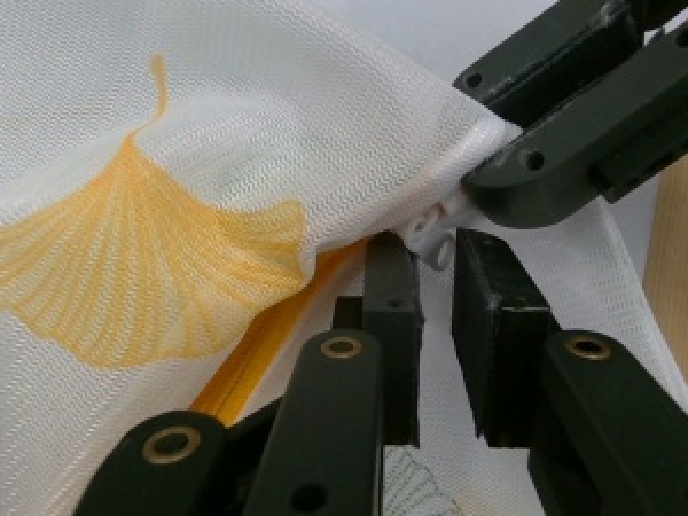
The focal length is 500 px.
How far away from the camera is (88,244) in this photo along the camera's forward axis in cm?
11.1

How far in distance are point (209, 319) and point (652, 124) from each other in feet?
0.305

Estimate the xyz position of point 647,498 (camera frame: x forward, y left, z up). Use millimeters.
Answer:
(42, -27, -22)

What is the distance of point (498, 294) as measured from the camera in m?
0.072

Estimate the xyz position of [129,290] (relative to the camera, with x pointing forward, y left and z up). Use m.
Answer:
(0.110, 0.046, -0.007)

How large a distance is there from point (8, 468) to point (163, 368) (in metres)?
0.031

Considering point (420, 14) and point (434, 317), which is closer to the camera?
point (434, 317)

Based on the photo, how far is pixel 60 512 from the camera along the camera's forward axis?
9.2cm

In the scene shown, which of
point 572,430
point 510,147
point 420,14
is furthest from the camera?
point 420,14

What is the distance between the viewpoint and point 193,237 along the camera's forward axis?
0.375ft

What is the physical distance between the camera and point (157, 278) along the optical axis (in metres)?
0.112

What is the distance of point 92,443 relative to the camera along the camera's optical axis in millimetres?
93

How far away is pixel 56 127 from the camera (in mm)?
122

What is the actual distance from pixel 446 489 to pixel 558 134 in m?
0.086

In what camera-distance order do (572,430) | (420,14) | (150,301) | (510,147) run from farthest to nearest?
(420,14) > (150,301) > (510,147) > (572,430)

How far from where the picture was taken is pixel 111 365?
101 millimetres

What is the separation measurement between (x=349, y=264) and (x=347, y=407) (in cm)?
6.0

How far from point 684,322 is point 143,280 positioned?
18.9 centimetres

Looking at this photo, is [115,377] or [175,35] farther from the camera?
[175,35]

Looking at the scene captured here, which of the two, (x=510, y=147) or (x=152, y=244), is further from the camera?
(x=152, y=244)

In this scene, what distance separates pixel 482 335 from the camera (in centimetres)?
7.4

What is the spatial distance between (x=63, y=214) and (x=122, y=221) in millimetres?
12

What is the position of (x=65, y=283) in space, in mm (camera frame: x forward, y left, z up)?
(108, 58, -5)
